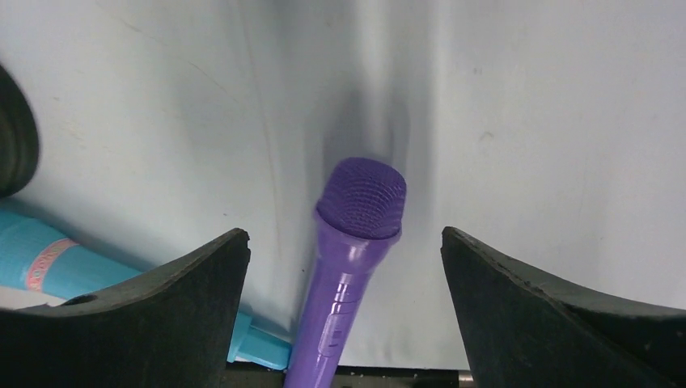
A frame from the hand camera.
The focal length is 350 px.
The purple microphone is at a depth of 0.17 metres.
